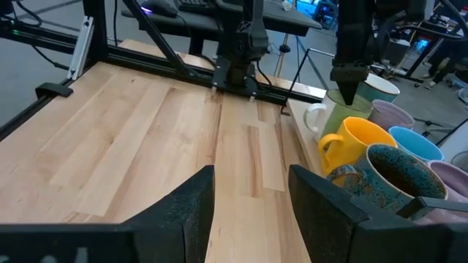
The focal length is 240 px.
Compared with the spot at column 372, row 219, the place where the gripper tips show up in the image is higher.
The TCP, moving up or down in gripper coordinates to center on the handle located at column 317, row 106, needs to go 56 mm down.
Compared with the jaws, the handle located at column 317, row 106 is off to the right.
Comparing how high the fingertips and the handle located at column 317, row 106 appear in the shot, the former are lower.
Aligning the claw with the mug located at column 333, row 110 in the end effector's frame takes 174 mm right and 58 mm down.
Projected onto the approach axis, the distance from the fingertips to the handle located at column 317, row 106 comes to 345 mm.
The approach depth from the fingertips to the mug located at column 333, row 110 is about 322 mm.
